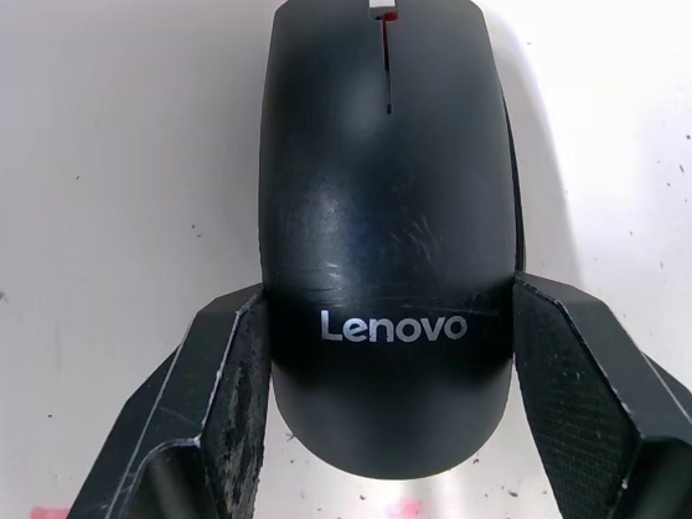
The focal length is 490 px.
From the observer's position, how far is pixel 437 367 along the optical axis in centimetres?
8.6

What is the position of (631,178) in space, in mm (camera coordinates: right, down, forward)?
(77, -22, 130)

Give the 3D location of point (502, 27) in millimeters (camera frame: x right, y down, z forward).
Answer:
(45, -66, 137)

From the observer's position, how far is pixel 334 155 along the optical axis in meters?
0.094

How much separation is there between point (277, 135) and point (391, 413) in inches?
2.40

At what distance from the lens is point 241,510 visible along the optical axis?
0.223ft

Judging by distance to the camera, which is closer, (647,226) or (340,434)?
(340,434)

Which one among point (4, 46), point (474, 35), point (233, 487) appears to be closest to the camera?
point (233, 487)

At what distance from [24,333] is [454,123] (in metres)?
0.120

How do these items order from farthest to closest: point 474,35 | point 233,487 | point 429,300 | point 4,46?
point 4,46
point 474,35
point 429,300
point 233,487

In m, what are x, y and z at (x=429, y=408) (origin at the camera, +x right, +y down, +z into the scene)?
(0.015, 0.027, 0.087)

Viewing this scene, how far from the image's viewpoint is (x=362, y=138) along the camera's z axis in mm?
94

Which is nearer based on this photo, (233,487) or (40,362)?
(233,487)

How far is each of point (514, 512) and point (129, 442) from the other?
3.90 inches

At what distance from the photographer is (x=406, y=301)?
0.086 metres

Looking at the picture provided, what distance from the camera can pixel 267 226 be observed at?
0.328 ft

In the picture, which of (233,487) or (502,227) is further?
(502,227)

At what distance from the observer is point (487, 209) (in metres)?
0.094

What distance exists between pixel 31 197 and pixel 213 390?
105 mm

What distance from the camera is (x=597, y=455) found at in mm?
63

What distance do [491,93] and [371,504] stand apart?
0.101 m

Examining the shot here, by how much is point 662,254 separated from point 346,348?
0.094 m

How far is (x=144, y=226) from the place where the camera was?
128 millimetres
